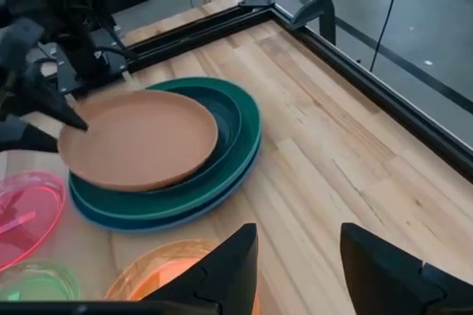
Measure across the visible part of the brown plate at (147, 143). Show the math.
Physical span ~ 18.1 cm
Edge pixels: (62, 156), (215, 126)
Apparent span = sqrt((215 - 62)**2 + (156 - 126)**2) = 156 px
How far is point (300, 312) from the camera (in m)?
0.290
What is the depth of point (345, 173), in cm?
38.1
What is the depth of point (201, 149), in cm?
39.4
